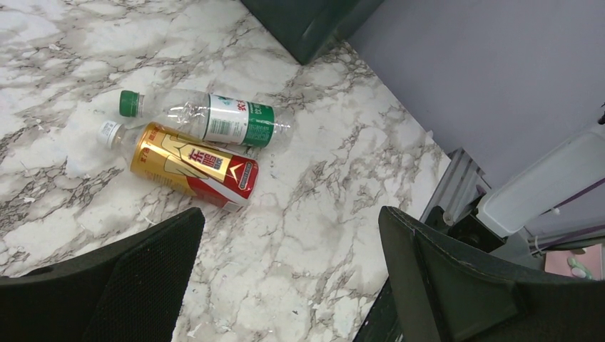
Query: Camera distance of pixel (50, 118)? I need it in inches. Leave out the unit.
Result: 14.1
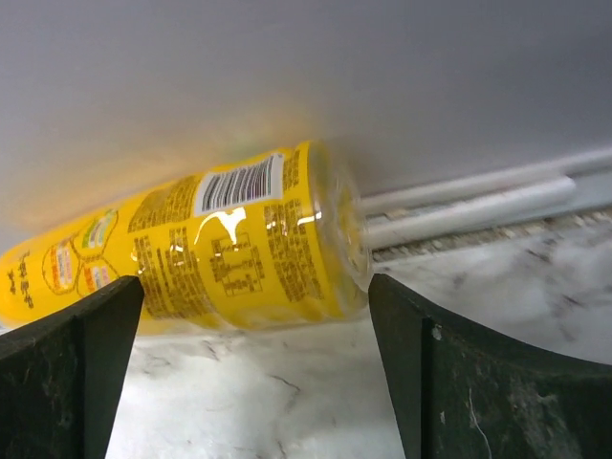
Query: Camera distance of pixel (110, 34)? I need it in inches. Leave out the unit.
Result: 4.3
